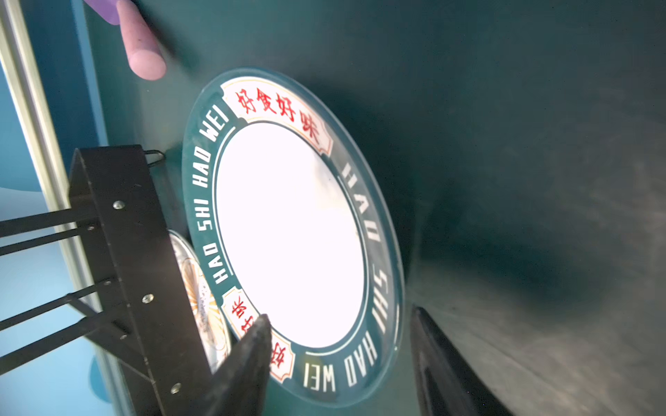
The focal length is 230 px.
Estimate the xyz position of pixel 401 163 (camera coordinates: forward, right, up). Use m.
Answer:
(0.107, 0.030, 0.012)

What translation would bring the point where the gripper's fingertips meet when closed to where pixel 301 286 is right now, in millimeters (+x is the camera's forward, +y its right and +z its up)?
(64, -21, -11)

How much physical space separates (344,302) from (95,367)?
904 mm

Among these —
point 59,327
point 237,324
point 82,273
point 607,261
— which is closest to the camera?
point 607,261

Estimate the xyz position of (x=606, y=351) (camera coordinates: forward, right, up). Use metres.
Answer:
(0.078, 0.090, -0.051)

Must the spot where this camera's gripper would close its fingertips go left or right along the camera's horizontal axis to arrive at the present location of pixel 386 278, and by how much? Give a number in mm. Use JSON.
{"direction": "right", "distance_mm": 22}

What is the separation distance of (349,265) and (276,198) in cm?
6.4

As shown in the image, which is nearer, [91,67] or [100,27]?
[100,27]

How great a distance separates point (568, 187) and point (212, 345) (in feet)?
1.159

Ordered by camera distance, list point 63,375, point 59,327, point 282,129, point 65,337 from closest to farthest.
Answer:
point 282,129 → point 65,337 → point 59,327 → point 63,375

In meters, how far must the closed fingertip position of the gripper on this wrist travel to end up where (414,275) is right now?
0.046

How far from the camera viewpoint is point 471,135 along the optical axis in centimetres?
8.8

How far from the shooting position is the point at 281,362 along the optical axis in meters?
0.173

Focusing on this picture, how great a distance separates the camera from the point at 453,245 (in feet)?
0.329

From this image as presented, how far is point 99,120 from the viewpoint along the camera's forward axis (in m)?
0.420

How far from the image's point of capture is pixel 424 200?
10.4 centimetres

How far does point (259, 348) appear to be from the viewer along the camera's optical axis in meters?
0.085

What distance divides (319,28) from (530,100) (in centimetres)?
9.6

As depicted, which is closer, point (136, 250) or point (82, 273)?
point (136, 250)

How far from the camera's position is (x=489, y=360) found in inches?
3.97

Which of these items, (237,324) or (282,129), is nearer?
(282,129)

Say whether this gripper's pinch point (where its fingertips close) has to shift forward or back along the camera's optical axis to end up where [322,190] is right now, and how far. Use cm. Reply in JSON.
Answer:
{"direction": "forward", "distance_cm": 3.5}

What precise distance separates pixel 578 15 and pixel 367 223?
0.089m

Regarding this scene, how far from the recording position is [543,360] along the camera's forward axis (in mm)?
89

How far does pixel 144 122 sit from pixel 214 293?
0.227 meters

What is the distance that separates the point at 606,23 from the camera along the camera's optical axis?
6.4cm

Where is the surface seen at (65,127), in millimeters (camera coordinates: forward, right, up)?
(379, -438, 94)
